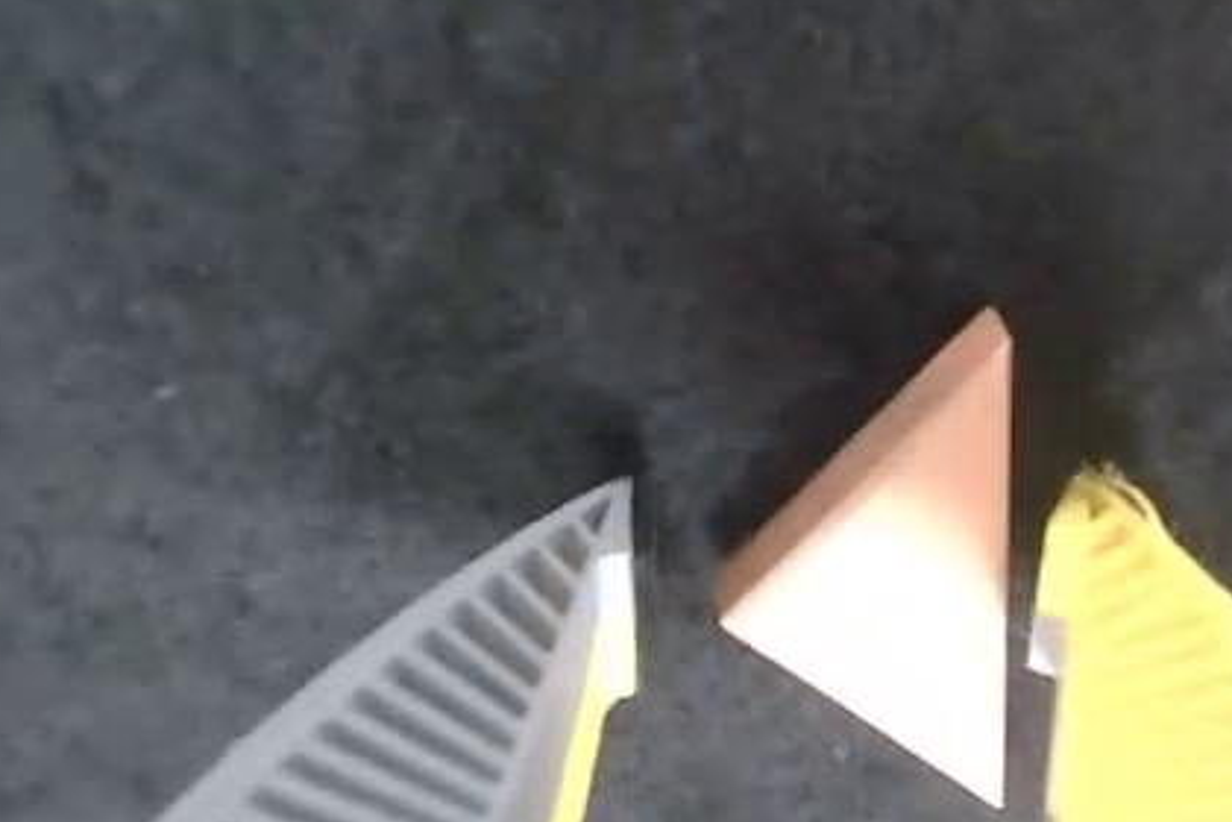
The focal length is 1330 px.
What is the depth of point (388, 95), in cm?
10.2
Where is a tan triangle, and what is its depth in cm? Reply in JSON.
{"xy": [896, 570], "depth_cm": 11.4}
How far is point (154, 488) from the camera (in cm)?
11.6
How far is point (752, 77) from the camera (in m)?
0.102
